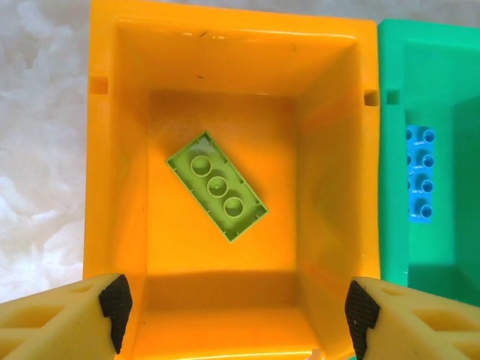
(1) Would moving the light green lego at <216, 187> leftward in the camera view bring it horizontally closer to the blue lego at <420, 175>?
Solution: no
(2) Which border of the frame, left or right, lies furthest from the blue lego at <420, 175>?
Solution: left
